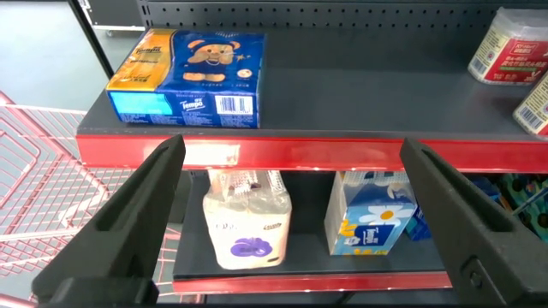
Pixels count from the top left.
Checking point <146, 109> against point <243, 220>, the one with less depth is point <146, 109>.
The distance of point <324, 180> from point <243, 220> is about 37 centimeters.
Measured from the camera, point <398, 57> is 46 centimeters away.
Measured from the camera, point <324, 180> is 84 centimeters away.
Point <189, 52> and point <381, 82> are 28 centimeters apart.
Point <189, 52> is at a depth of 35 centimeters.
